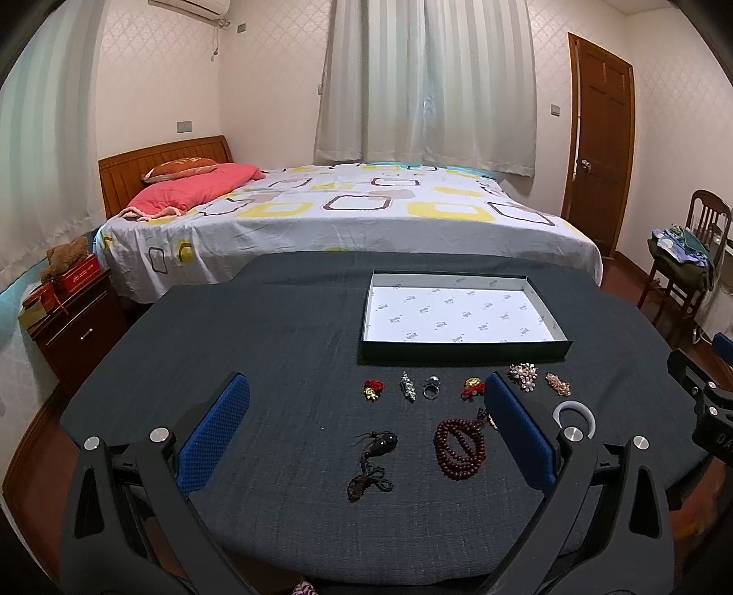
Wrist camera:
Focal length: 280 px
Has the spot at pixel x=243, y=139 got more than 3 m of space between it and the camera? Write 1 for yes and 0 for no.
0
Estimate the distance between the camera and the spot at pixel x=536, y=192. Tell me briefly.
1.87 m, roughly.
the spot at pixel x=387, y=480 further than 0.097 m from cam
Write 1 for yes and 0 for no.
1
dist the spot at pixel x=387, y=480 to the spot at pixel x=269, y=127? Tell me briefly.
That's roughly 2.36 m.
